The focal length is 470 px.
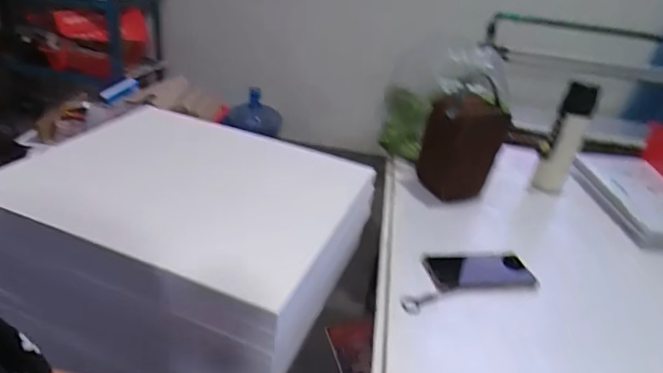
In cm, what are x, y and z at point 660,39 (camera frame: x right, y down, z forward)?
(148.9, -66.5, 214.6)

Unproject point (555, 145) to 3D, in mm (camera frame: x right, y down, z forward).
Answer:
(486, -89, 1028)

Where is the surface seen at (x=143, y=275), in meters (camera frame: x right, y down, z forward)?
(-0.199, 0.095, 0.502)

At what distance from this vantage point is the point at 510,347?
2.162 ft

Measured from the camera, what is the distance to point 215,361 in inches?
20.91

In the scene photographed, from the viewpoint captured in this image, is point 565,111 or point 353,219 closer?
point 353,219

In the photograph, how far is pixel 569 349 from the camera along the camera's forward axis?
0.648 meters

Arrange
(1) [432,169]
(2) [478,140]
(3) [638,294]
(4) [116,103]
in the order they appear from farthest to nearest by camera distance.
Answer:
(4) [116,103] > (1) [432,169] > (2) [478,140] > (3) [638,294]

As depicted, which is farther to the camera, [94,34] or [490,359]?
[94,34]

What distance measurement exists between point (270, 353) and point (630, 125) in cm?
211.4

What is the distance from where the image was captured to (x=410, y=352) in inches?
25.30

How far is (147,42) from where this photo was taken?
6.726 ft

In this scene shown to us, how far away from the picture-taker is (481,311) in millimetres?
684

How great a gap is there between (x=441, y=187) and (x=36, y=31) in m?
1.890

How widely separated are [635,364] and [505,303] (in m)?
0.174

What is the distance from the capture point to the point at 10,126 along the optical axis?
217.4 centimetres

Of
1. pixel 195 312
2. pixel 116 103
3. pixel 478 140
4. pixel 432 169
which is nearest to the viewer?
pixel 195 312

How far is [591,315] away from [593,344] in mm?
41

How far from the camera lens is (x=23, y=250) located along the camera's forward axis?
1.826 ft

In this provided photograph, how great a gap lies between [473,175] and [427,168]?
95mm

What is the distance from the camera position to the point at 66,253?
0.532 metres

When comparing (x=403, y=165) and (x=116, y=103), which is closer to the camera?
(x=403, y=165)

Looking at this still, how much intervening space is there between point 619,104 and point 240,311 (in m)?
2.077
